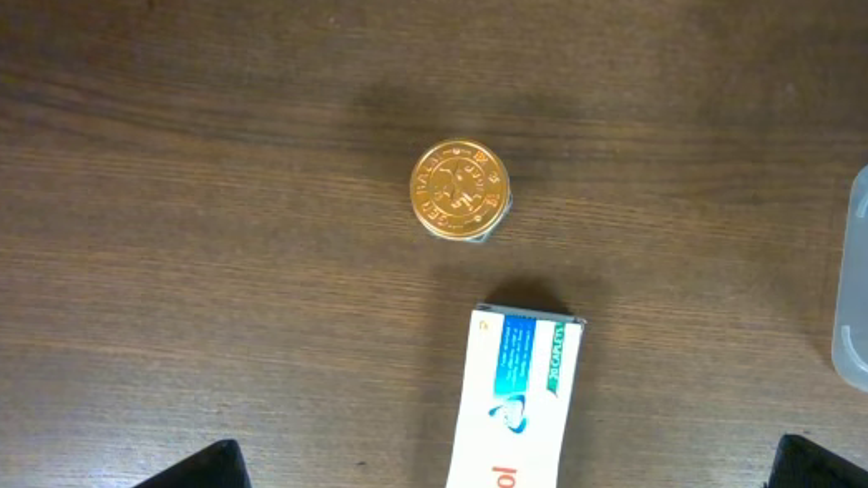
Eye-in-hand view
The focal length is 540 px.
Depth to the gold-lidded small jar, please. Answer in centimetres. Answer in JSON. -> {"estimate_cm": 21.3}
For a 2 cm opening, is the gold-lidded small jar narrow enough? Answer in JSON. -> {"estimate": false}
